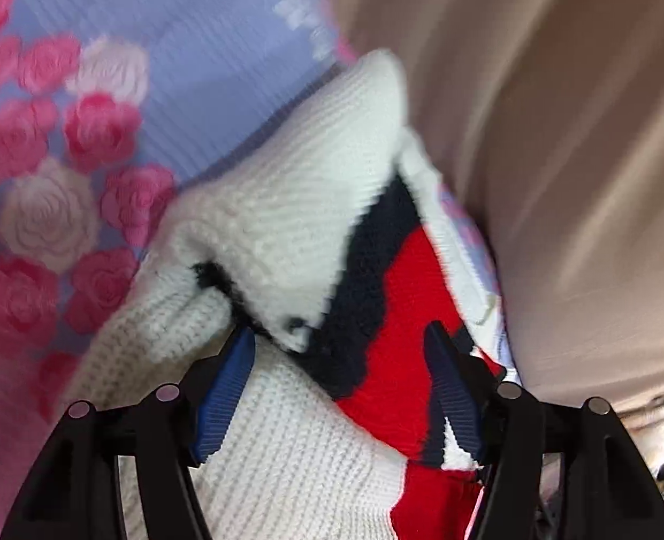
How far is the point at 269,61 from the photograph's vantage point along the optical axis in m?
0.165

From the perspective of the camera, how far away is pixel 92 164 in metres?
0.100

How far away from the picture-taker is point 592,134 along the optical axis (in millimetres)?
235

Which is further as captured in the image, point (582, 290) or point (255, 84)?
point (582, 290)

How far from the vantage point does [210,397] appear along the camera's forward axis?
77mm

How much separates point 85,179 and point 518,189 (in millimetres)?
423

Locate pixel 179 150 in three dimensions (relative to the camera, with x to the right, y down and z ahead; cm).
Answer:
(-6.9, -5.2, 12.9)

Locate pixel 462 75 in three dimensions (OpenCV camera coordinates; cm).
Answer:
(14.1, -20.7, 29.0)

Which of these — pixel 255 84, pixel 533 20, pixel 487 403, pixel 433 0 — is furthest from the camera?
pixel 433 0

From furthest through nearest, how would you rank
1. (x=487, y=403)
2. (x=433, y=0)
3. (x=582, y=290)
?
1. (x=582, y=290)
2. (x=433, y=0)
3. (x=487, y=403)

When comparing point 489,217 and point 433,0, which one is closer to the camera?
point 433,0

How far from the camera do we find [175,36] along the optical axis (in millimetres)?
122

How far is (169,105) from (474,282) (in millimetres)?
365

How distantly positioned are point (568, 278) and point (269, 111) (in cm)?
43.0

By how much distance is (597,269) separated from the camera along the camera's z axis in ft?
1.092

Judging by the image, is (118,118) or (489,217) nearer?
(118,118)

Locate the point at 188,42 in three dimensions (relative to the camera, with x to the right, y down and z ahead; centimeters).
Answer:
(-7.5, -11.5, 12.8)

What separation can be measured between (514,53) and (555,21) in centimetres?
6.1

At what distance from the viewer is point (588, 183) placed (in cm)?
26.8

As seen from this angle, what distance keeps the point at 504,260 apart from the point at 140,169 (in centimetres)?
47.9

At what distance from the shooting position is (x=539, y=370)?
56.0 centimetres

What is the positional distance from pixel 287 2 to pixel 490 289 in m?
0.459

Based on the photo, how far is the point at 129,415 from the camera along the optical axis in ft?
0.227
